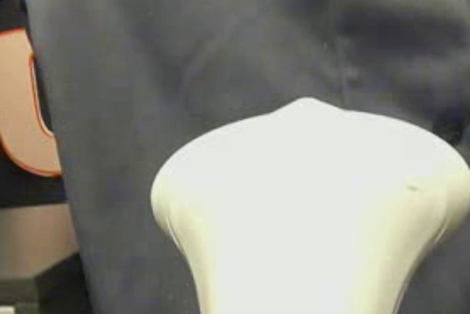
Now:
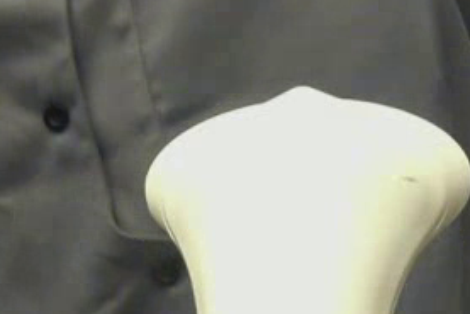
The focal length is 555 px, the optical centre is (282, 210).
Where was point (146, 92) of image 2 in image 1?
out of view
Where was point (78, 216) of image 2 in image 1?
[460, 238]
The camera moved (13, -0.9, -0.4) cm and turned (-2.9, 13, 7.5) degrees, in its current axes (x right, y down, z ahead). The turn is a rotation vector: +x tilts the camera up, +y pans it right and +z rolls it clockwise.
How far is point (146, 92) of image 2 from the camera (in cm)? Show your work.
In image 1: out of view, so can't triangulate
Estimated depth ~ 26.9 cm
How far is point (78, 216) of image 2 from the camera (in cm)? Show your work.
In image 1: (460, 238)
Lens distortion: too large to triangulate
Estimated depth ~ 27.1 cm
